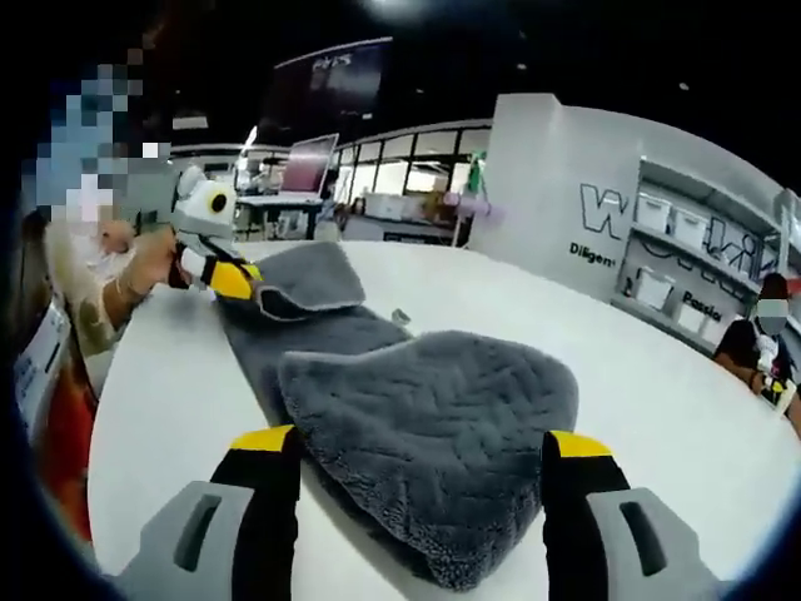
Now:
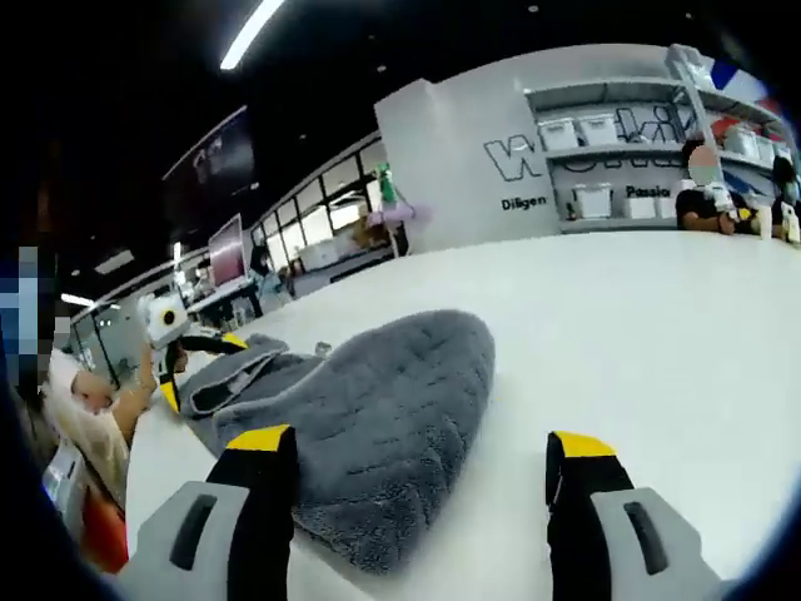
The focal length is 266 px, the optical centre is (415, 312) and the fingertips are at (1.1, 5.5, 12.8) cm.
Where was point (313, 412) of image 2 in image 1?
[401, 397]
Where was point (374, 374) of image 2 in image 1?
[469, 385]
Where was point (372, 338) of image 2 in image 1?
[473, 344]
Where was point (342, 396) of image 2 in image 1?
[433, 392]
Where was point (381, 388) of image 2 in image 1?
[482, 407]
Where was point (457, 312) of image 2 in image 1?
[562, 364]
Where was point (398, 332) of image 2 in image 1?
[506, 354]
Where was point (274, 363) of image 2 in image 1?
[350, 310]
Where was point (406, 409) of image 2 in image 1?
[510, 444]
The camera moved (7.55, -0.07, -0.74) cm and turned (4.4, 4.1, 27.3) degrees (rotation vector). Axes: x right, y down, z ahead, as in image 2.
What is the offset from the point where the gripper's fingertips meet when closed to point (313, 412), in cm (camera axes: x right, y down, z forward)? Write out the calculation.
Match in image 1: (401, 397)
Lens distortion: too large to triangulate
Estimated depth ≈ 15.3 cm
Right of the camera ≈ -6.5 cm
Down from the camera ≈ 6.4 cm
From the fingertips = (right, down, depth) − fingertips = (-6.5, 6.4, 15.3) − (1.1, 5.5, 12.8) = (-7.6, 0.9, 2.5) cm
Is that point where the fingertips would close? no
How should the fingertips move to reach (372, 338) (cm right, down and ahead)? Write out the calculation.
Match in image 1: (473, 344)
Lens distortion: small
Without the rotation = (473, 344) rotated by (-4.4, -4.1, -27.3) degrees = (467, 338)
Shift in x = 467 − 372 = 95 px
Pixels from centre = 467 − 415 = 52 px
Depth = (focal length × move right − pixels from centre × move ahead) ÷ shift = (266 × 7.55 − 52 × (-0.74)) ÷ 95 = (2008.3 − (-38.48)) ÷ 95 = 2046.78 ÷ 95 = 21.5 cm
Right of the camera = (x − centre x) × depth ÷ focal length = (372 − 415) × 21.5 ÷ 266 = -3.5 cm
Down from the camera = (y − centre y) × depth ÷ focal length = (338 − 312) × 21.5 ÷ 266 = 2.1 cm
From the fingertips = (right, down, depth) − fingertips = (-3.5, 2.1, 21.5) − (1.1, 5.5, 12.8) = (-4.6, -3.4, 8.7) cm
Is that point where the fingertips would close? no
